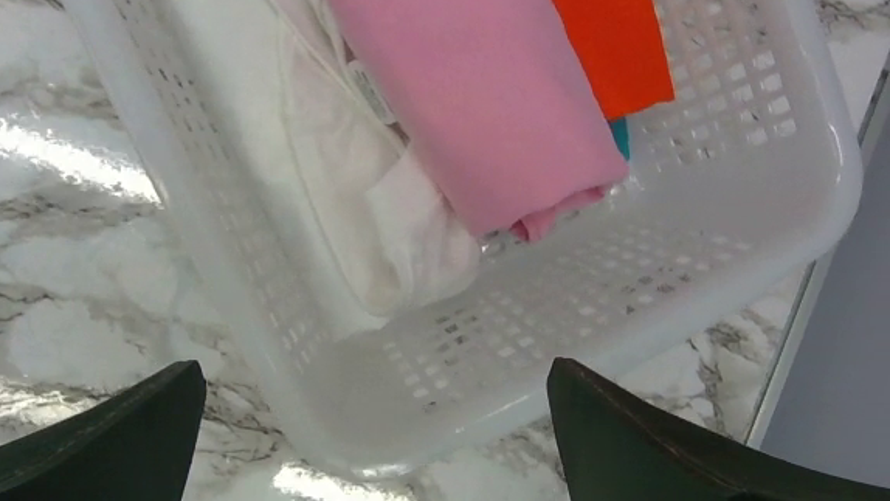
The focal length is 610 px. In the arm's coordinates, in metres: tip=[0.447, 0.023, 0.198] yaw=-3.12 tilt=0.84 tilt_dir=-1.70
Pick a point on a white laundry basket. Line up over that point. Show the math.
White laundry basket: pixel (746, 169)
Where the gripper would land: (338, 327)
Error right in the image ≈ 0.192 m
Error up in the image ≈ 0.071 m
Image right, in the arm's axes = (cos(yaw), sin(yaw)) = (cos(-3.12), sin(-3.12)) = (-1.000, -0.022)
Image up, in the arm's axes = (-sin(yaw), cos(yaw)) = (0.022, -1.000)
Move = error right × image right + error up × image up = 0.192 × (-1.000, -0.022) + 0.071 × (0.022, -1.000) = (-0.190, -0.075) m
Goal = tip + move = (0.447, 0.023) + (-0.190, -0.075) = (0.257, -0.052) m
Length of the move = √((-0.190)² + (-0.075)²) = 0.204 m
Lined up to begin with (within 0.02 m)? 0.204 ≥ 0.02, so no
